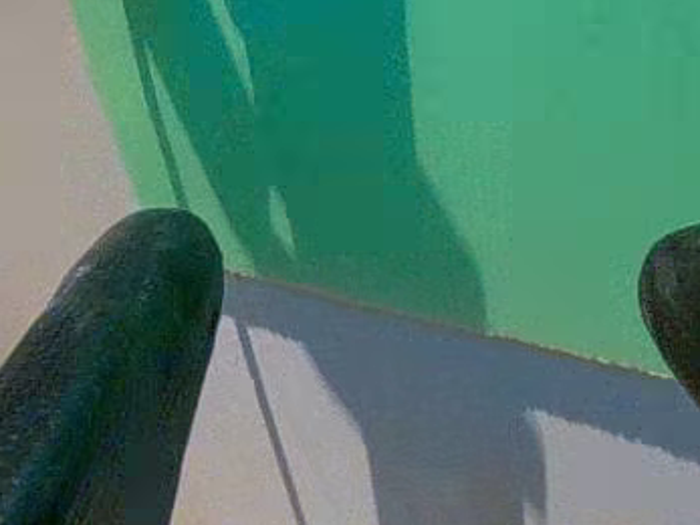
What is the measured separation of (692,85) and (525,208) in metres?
0.06

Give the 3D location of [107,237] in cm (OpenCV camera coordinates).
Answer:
(-2.8, -0.3, 9.6)

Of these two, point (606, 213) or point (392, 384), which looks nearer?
point (606, 213)

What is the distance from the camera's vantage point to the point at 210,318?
97mm

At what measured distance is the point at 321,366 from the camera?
0.37 metres

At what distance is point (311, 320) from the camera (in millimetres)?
354

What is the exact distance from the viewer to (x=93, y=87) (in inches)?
13.91

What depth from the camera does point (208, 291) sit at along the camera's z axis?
0.10 meters

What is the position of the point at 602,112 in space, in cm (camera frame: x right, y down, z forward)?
(6.6, -4.0, 21.0)

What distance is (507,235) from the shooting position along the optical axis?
0.25 meters

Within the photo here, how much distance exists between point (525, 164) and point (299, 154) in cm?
8.7

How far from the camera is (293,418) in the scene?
41.2 cm

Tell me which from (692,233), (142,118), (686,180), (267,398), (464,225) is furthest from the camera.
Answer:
(267,398)

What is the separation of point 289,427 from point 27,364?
0.35 m

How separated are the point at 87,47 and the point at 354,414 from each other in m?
0.20

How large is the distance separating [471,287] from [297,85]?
88 millimetres

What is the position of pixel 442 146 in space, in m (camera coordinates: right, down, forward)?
(0.028, -0.036, 0.246)

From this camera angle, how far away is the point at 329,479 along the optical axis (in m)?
0.42

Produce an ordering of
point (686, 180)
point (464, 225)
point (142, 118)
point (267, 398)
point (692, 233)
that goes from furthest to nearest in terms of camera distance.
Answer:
point (267, 398) > point (142, 118) > point (464, 225) > point (686, 180) > point (692, 233)

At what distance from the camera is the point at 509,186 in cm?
24.0

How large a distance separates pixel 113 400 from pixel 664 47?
168 mm

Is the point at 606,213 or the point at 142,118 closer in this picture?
the point at 606,213

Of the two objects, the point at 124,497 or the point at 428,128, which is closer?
the point at 124,497
